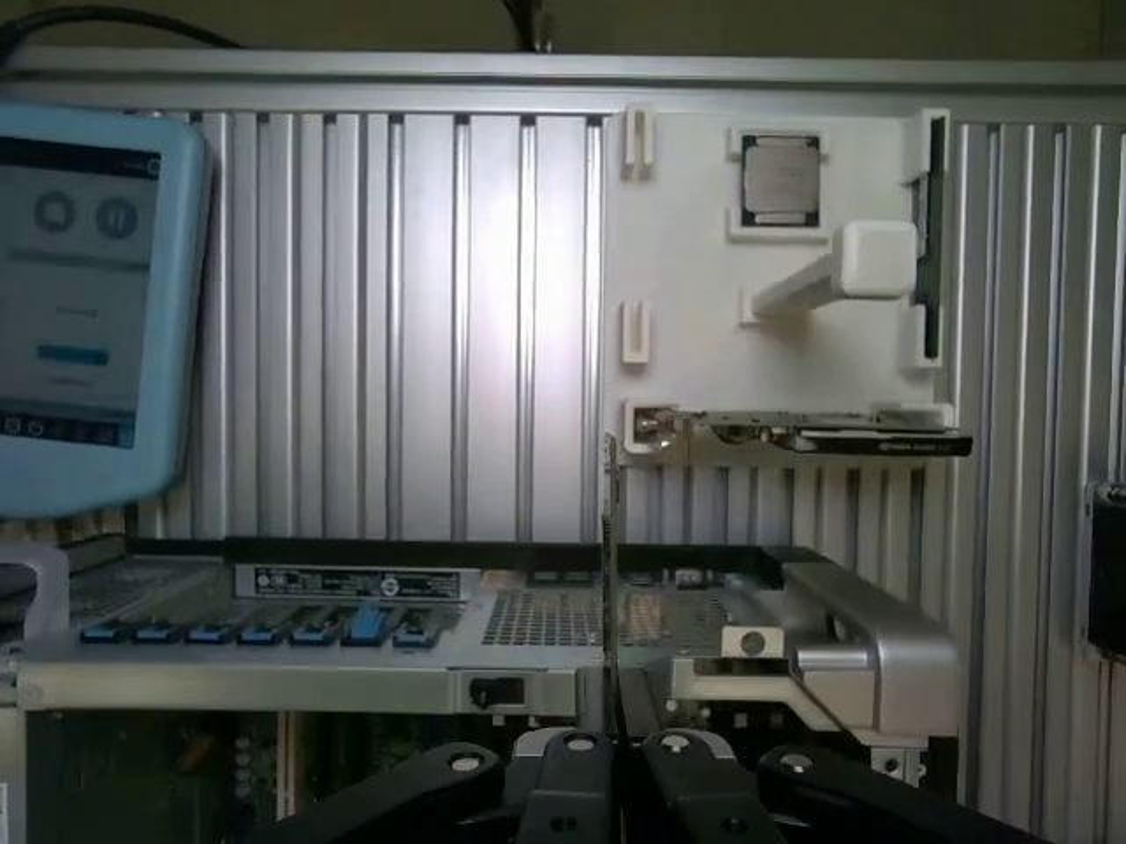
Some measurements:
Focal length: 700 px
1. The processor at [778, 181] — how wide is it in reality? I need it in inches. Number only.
1.7
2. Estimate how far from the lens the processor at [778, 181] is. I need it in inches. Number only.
15.4
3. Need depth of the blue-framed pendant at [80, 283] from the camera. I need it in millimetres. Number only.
383
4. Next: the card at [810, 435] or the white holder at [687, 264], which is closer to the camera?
card
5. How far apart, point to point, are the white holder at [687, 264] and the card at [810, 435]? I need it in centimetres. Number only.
13.0
